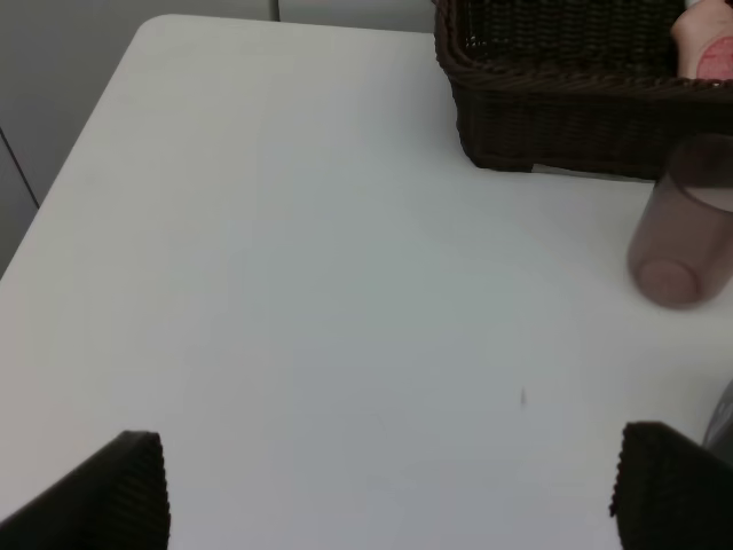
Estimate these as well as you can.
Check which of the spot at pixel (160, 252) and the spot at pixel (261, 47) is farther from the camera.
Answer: The spot at pixel (261, 47)
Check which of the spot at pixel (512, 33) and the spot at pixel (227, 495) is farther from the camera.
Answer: The spot at pixel (512, 33)
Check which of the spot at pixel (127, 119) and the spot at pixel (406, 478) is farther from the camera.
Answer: The spot at pixel (127, 119)
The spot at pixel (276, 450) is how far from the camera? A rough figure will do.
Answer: 39 cm
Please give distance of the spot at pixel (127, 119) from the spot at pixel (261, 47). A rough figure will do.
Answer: 14 cm
